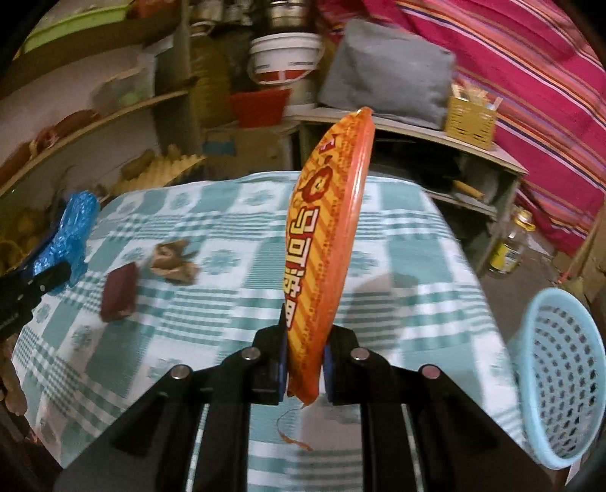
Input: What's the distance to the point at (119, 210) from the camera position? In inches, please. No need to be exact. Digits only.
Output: 15
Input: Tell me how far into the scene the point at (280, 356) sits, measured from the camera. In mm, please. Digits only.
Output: 76
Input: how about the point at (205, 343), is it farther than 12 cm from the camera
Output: yep
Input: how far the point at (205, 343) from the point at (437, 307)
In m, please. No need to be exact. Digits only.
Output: 0.23
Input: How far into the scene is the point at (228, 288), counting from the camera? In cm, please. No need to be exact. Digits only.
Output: 24
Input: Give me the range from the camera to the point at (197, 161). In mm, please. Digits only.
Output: 705
